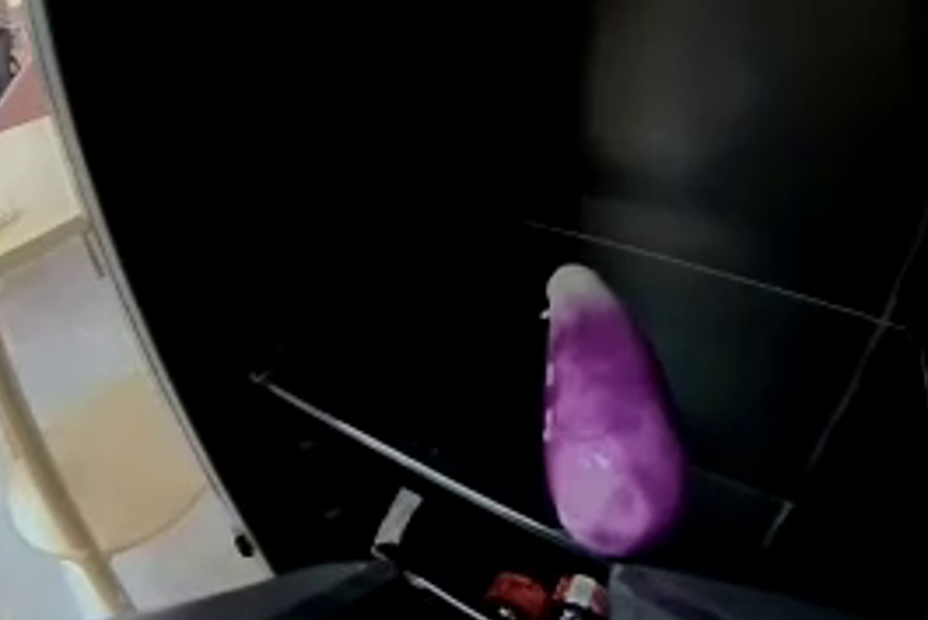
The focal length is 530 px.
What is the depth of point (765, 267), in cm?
35.7
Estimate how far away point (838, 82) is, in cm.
27.6
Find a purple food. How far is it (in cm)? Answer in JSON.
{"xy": [614, 429], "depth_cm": 15.4}
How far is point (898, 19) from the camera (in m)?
0.239
